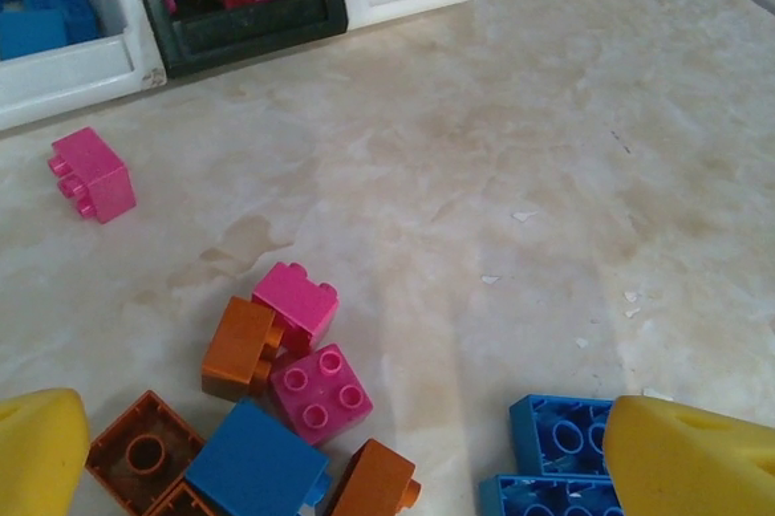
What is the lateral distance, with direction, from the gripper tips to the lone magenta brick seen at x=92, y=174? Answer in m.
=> left: 0.113 m
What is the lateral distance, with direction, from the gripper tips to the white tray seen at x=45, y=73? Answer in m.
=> left: 0.144 m
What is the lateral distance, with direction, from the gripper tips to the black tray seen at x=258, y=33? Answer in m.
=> left: 0.051 m
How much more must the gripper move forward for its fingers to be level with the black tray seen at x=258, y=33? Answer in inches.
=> ~9.9 in
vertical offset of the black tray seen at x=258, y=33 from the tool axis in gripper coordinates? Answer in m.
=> up: 0.042 m
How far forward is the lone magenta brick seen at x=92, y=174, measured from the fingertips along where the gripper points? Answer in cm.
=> ~14.8 cm
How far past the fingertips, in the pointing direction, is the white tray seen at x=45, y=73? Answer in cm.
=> ~18.6 cm
